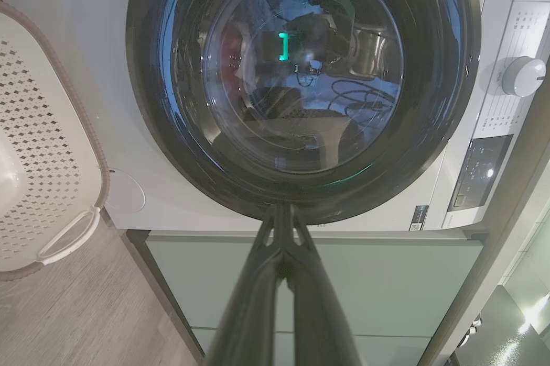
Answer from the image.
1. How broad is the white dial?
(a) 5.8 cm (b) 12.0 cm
a
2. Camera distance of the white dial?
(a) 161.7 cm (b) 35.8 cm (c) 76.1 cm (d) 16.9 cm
b
